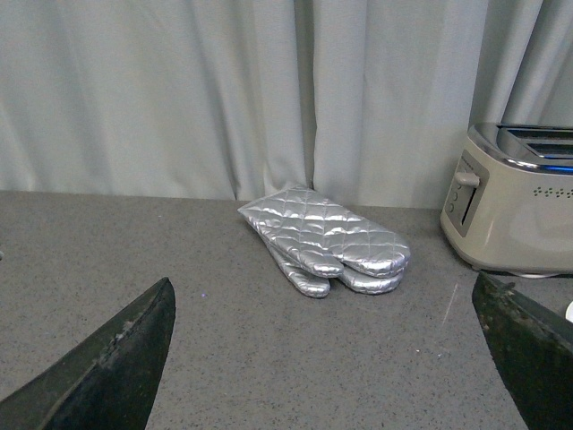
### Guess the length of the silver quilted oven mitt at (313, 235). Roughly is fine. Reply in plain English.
It's about 278 millimetres long.

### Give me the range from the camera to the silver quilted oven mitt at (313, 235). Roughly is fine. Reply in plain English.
Its depth is about 561 millimetres.

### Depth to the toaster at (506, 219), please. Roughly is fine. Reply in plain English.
Looks like 480 millimetres.

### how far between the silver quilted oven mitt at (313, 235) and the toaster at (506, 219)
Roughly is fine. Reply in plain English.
Around 269 millimetres, point to point.

